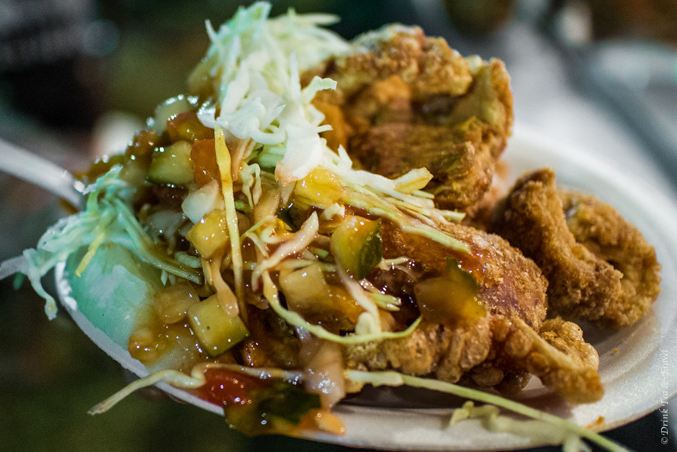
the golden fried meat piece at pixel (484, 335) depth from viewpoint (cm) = 15
